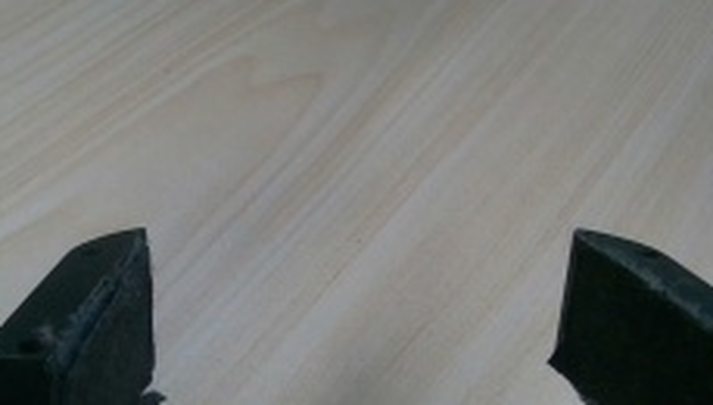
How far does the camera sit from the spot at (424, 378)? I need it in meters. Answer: 0.169m
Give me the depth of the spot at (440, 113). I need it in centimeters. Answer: 22.1cm
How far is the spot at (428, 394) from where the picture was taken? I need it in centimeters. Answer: 16.7cm
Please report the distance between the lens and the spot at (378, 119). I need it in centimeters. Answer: 21.6cm
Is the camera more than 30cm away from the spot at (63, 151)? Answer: No
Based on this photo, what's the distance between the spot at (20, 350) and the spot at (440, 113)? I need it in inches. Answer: 6.8in
